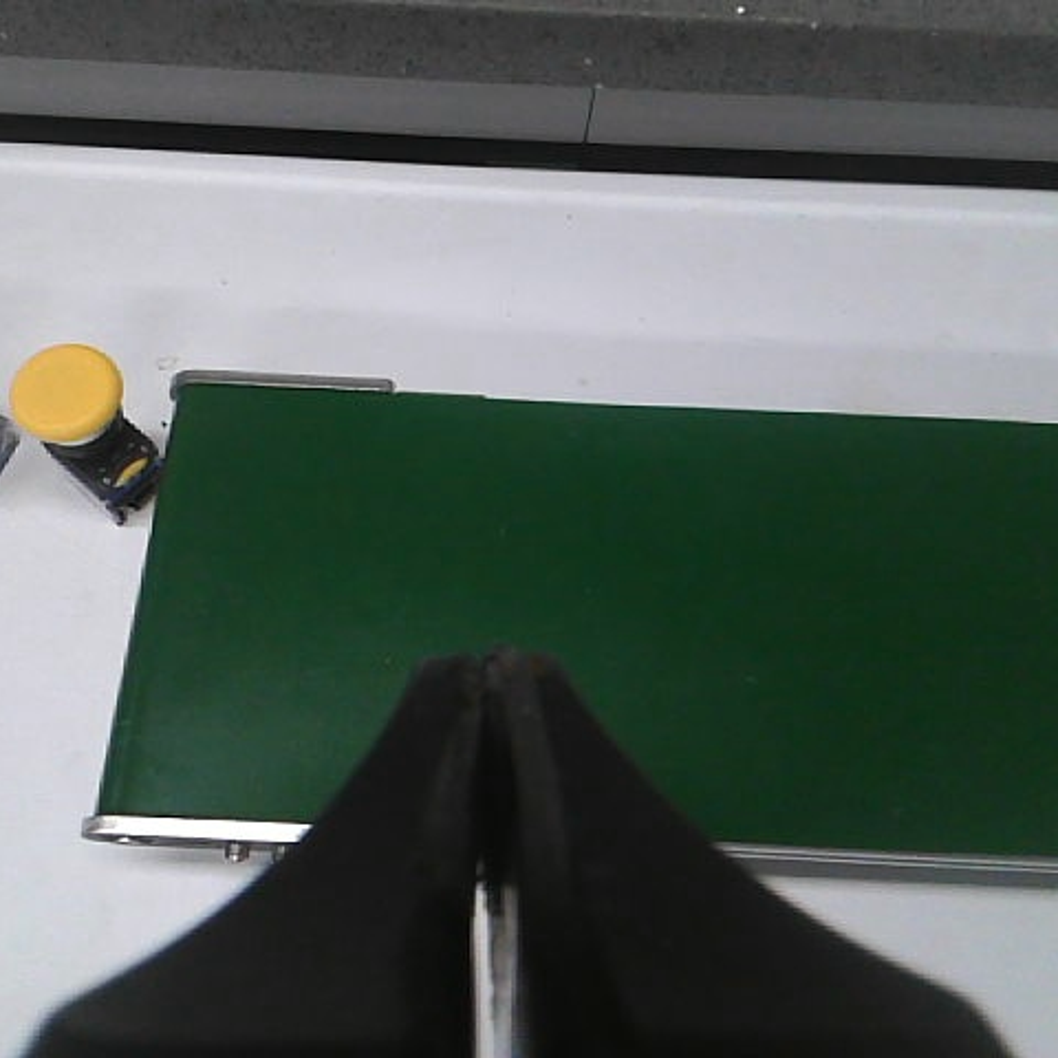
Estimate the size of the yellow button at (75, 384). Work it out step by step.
Physical span: about 3.6 cm
Edge pixels: (30, 430), (105, 355)
Span in the image = sqrt((105 - 30)^2 + (430 - 355)^2) = 106 px
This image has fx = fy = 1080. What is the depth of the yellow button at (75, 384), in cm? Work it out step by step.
Distance = focal length * physical span / span in the image = 1080 * 3.6 / 106 = 36.7 cm
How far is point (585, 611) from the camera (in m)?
0.35
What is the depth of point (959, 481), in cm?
37.2
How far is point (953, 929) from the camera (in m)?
0.38
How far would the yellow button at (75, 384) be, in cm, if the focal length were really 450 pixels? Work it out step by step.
Distance = focal length * physical span / span in the image = 450 * 3.6 / 106 = 15.3 cm
